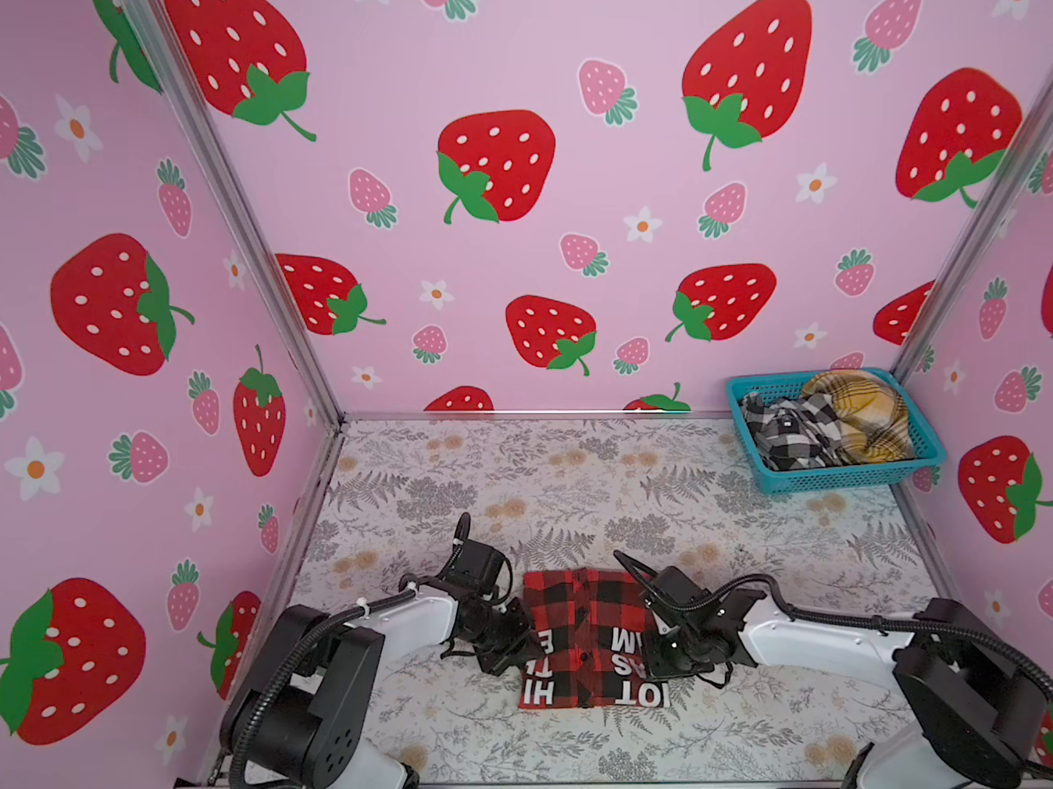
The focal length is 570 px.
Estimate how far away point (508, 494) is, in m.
1.106
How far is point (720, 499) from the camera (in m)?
1.097
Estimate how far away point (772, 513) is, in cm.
107.8
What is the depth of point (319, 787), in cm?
44.6
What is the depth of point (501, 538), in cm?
104.6
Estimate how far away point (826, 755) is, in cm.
80.9
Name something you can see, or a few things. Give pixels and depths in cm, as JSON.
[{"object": "teal plastic basket", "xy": [928, 453], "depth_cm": 106.3}, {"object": "yellow plaid shirt", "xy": [871, 420], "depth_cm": 108.4}, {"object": "black white plaid shirt", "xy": [802, 432], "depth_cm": 107.4}]
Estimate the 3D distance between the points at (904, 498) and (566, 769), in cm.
85.3
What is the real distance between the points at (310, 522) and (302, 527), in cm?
2.9
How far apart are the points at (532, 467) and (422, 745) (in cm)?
53.5
